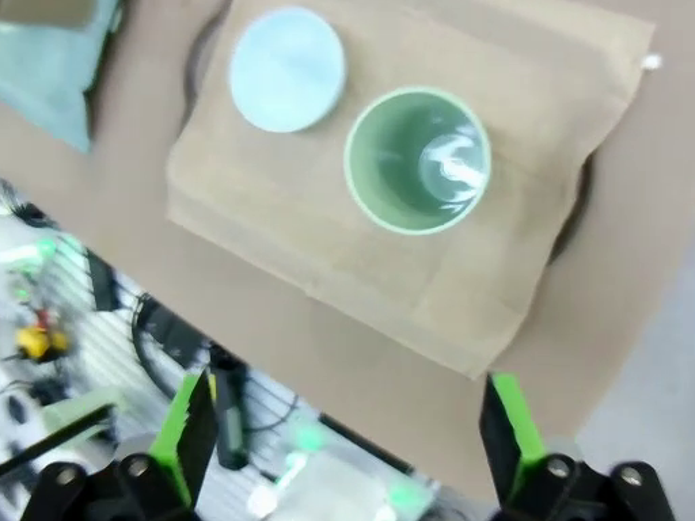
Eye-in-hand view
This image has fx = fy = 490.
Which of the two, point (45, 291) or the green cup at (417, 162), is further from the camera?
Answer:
point (45, 291)
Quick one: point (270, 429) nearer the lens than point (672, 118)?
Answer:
no
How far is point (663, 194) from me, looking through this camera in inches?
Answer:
15 inches
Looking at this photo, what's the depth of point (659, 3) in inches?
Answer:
13 inches
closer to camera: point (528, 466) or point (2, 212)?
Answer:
point (528, 466)
